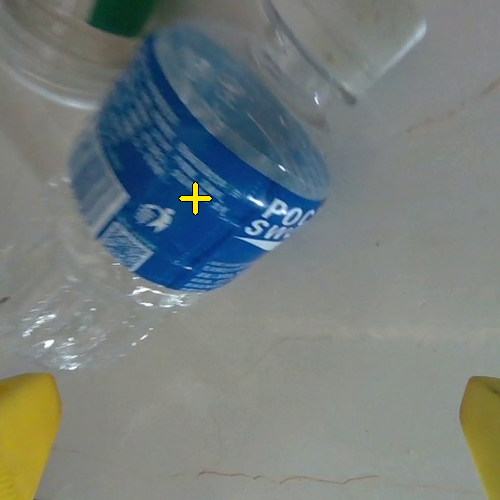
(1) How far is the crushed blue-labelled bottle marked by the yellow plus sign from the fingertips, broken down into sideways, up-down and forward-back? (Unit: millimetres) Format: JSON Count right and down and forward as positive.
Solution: {"right_mm": -15, "down_mm": -40, "forward_mm": 22}
